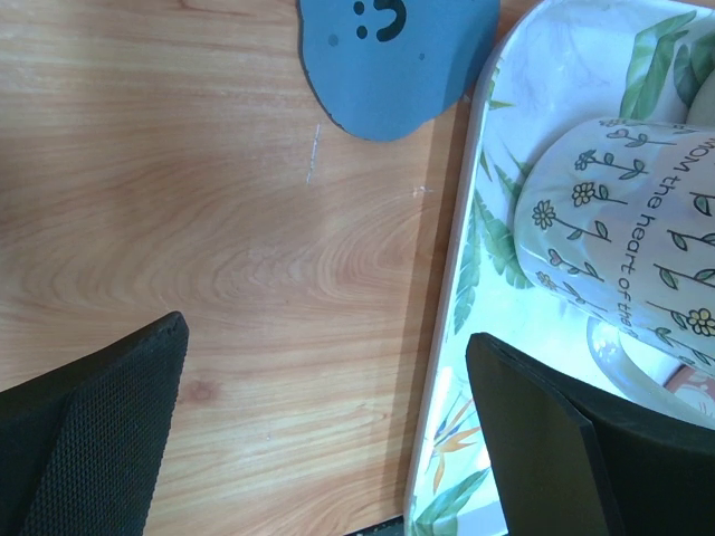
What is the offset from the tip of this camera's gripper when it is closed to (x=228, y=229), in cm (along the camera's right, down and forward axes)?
(-3.7, -3.4, 2.3)

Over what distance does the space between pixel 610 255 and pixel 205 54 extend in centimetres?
15.8

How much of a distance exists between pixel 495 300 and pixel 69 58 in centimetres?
20.7

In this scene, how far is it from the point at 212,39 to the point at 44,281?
0.09 metres

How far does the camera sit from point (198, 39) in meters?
0.14

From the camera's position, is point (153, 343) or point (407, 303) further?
point (407, 303)

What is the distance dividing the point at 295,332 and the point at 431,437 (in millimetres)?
111

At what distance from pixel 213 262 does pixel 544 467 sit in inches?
4.95

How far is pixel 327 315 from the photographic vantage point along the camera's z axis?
8.19 inches

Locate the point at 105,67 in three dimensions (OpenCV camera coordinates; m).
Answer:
(-0.073, -0.058, 0.135)

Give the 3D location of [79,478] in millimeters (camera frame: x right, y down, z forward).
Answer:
(-50, 38, 83)

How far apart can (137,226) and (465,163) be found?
129 millimetres

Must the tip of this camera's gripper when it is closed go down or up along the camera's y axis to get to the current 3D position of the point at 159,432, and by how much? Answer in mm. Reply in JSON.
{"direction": "down", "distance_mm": 23}

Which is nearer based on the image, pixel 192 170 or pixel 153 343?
pixel 153 343

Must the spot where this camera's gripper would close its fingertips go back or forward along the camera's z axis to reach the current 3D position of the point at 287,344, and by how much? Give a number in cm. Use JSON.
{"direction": "forward", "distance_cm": 5.4}

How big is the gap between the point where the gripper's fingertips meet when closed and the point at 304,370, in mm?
70

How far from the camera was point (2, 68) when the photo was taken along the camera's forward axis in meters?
0.12

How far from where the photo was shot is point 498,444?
12.0 cm

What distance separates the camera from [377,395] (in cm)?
24.1

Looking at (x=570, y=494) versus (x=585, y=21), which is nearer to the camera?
(x=570, y=494)

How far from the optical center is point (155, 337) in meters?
0.12

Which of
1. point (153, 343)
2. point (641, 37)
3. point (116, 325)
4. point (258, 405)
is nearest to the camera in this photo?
point (153, 343)

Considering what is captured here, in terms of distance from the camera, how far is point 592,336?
0.26 meters

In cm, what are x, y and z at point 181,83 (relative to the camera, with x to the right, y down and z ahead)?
(-5.5, -5.8, 14.7)

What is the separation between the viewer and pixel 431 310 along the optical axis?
0.24 meters

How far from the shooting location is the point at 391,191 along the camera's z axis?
0.658 feet

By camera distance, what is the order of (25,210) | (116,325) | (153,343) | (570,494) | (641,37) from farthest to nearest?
(641,37) > (116,325) > (25,210) > (153,343) > (570,494)
